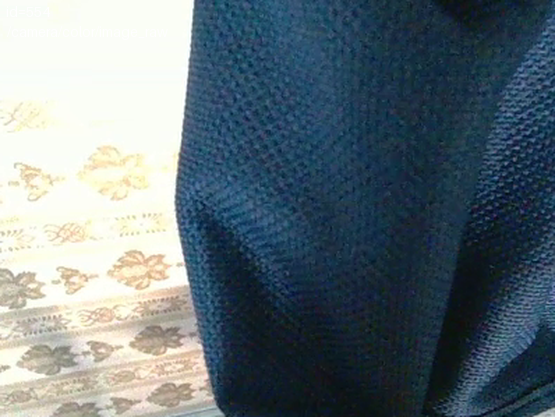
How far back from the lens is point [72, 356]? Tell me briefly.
The image puts point [72, 356] at a depth of 727 mm.

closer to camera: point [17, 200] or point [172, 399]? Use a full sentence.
For point [17, 200] versus point [172, 399], closer to the camera is point [17, 200].

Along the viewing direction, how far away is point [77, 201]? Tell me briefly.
The distance between the lens and point [77, 201] is 569 mm.

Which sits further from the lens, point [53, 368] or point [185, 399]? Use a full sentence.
Seen from the camera, of point [185, 399] and point [53, 368] the further one is point [185, 399].

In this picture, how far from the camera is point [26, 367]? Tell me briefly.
The depth at point [26, 367] is 721 mm.

